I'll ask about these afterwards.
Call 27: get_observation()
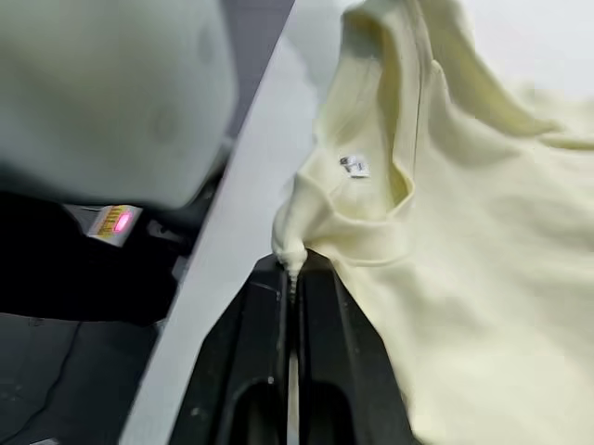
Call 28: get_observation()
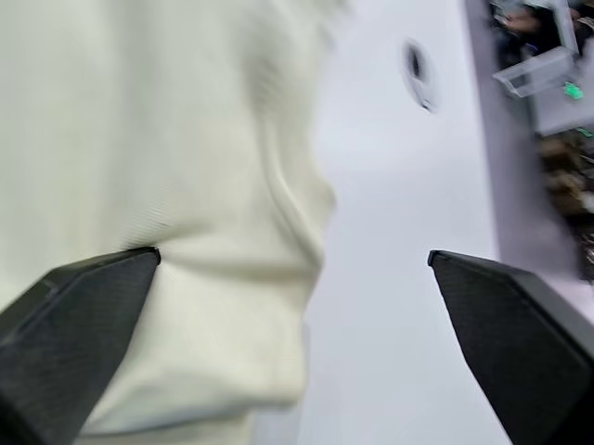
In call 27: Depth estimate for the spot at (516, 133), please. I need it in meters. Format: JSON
{"answer_m": 0.189}
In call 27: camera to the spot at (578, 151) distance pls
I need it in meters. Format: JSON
{"answer_m": 0.191}
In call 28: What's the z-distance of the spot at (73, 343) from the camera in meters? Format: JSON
{"answer_m": 0.061}
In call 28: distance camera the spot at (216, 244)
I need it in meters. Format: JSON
{"answer_m": 0.102}
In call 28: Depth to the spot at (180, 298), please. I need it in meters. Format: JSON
{"answer_m": 0.093}
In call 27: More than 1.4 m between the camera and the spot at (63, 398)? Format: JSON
{"answer": false}
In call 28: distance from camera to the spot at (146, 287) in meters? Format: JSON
{"answer_m": 0.090}
